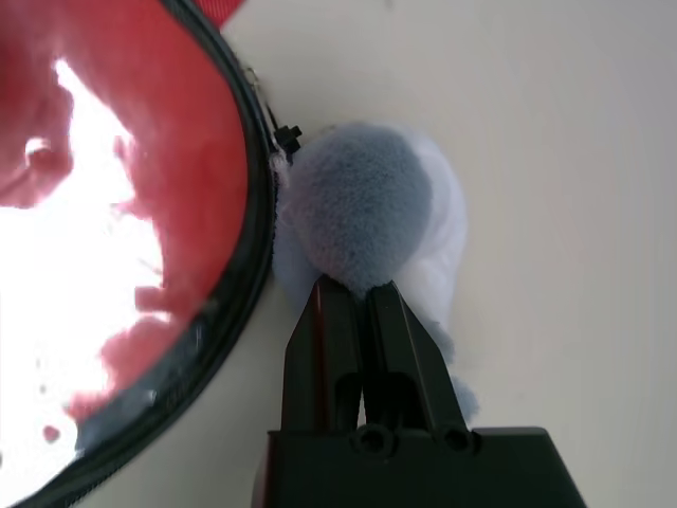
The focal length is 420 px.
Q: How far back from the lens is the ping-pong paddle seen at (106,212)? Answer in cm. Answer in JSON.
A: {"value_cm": 16.2}
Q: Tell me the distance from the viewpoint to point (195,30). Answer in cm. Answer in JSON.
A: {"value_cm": 15.6}
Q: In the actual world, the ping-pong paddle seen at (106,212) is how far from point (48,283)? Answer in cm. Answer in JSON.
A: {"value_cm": 3.6}
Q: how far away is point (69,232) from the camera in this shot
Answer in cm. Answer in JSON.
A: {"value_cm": 16.0}
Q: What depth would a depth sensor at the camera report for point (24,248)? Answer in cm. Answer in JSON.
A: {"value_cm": 15.6}
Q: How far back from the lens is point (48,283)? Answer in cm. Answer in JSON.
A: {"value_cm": 16.1}
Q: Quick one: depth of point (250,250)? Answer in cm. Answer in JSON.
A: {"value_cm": 18.4}
